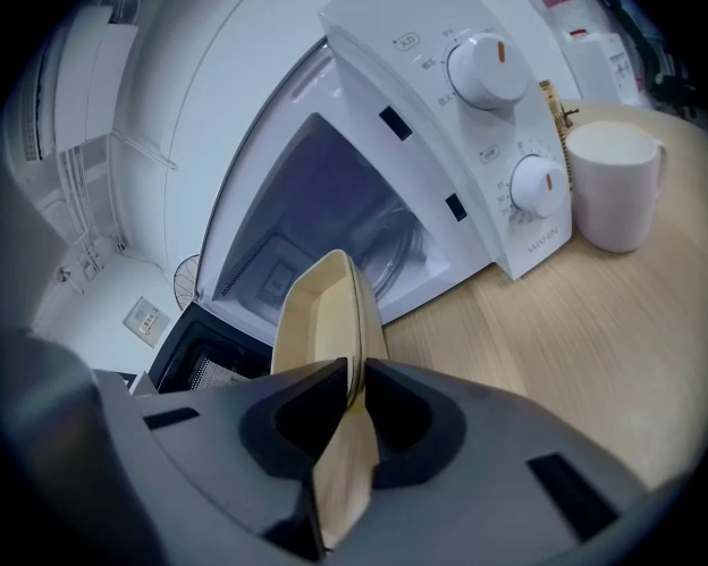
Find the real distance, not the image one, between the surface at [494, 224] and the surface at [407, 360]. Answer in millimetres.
179 mm
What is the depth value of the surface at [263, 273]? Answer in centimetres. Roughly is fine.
38 cm
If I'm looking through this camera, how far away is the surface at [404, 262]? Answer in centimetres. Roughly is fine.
23 cm
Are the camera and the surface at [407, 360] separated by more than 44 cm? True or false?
false
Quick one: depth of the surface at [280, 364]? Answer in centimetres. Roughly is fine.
19 cm
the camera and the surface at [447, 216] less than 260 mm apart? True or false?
true
